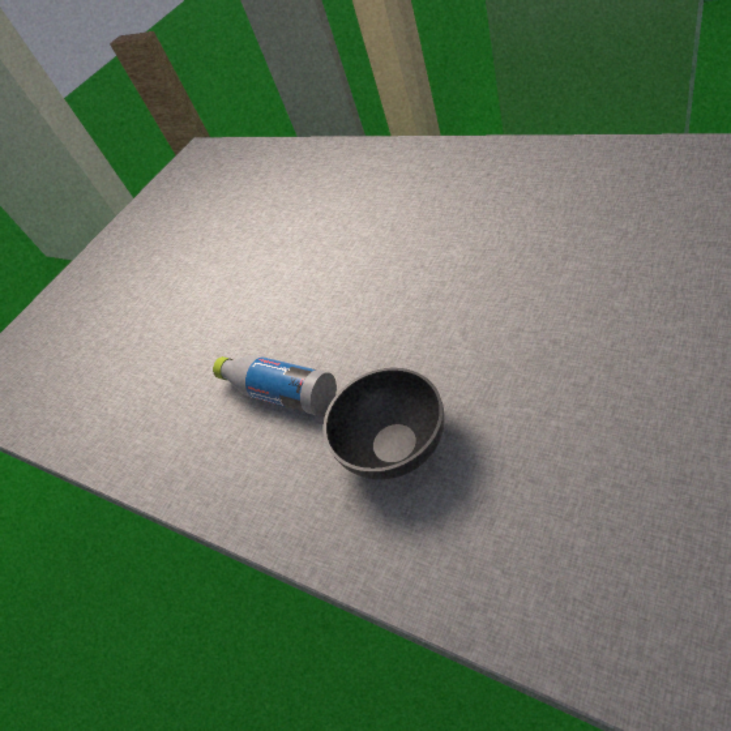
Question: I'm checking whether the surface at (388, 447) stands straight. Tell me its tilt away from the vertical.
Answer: 90°

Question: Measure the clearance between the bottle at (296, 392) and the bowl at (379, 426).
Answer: 3.6 cm

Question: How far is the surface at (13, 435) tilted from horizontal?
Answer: 0°

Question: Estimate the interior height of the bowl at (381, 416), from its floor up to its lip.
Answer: 5.4 cm

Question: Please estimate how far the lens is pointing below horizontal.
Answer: 47°

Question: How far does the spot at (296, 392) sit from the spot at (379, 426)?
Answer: 10.5 cm

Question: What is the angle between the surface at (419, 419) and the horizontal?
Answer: 34°

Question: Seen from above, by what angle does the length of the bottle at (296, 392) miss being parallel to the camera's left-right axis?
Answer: 28°

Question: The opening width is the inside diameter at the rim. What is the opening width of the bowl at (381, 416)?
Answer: 12.5 cm

